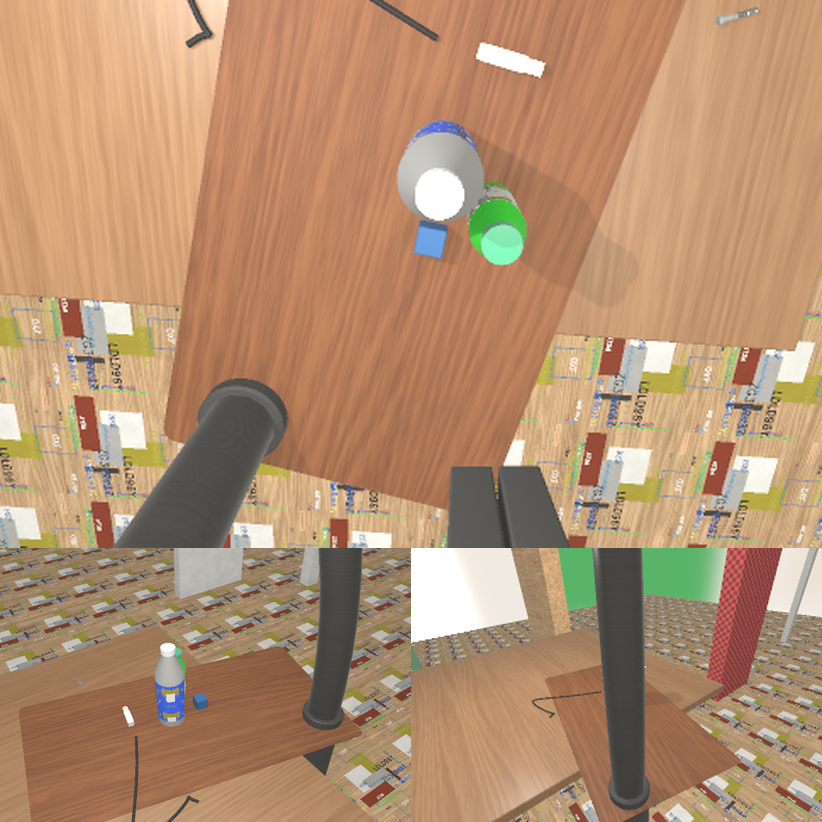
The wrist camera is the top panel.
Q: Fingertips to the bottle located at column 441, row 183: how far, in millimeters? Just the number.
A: 295
